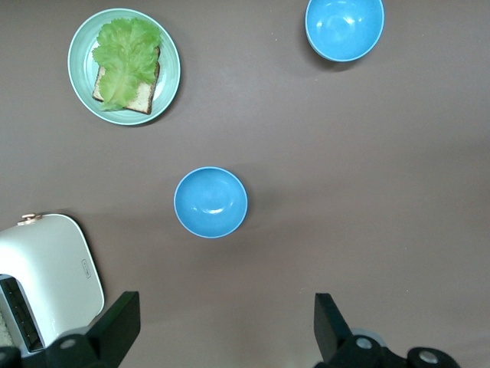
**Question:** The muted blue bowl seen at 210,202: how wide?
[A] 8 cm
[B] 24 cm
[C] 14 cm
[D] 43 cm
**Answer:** C

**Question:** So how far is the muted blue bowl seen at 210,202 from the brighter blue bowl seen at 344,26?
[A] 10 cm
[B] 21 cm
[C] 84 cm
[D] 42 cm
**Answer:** D

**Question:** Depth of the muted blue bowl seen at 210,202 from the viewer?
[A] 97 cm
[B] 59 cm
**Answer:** B

